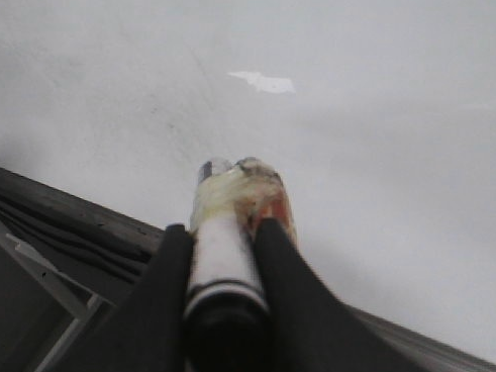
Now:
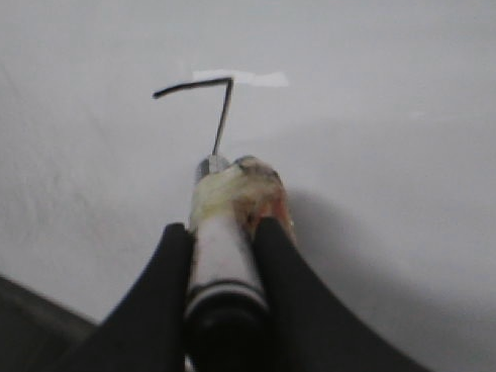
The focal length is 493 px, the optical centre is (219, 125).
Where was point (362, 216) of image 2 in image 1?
[417, 145]
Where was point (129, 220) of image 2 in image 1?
[225, 154]
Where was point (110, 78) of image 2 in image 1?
[224, 44]
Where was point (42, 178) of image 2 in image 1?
[149, 121]
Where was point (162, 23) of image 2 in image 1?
[275, 5]
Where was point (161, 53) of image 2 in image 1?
[271, 26]
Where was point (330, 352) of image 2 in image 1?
on the gripper
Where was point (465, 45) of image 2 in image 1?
out of view
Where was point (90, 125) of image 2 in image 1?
[200, 80]
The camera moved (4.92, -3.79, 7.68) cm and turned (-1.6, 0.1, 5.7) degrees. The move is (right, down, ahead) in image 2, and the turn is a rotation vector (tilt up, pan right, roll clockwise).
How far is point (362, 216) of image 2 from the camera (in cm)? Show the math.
Match in image 1: (417, 145)
Lens distortion: small
With the camera's turn undone = (417, 145) rotated by (1.6, -0.1, -5.7) degrees = (416, 112)
Parallax in y = 112 - 216 = -104 px
Pixels from centre = 112 - 125 = -13 px
Depth = (focal length * move down - pixels from centre * move ahead) / parallax = (493 * (-3.79) - (-13) * 7.68) / (-104) = (-1868.47 - (-99.84)) / (-104) = -1768.63 / (-104) = 17.0 cm
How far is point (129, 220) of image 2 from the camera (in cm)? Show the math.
Match in image 1: (225, 154)
Lens distortion: small
With the camera's turn undone = (225, 154) rotated by (1.6, -0.1, -5.7) degrees = (226, 140)
Parallax in x = 226 - 129 = 97 px
Pixels from centre = 226 - 219 = 7 px
Depth = (focal length * move right - pixels from centre * move ahead) / parallax = (493 * 4.92 - 7 * 7.68) / 97 = (2425.56 - 53.76) / 97 = 2371.8 / 97 = 24.5 cm
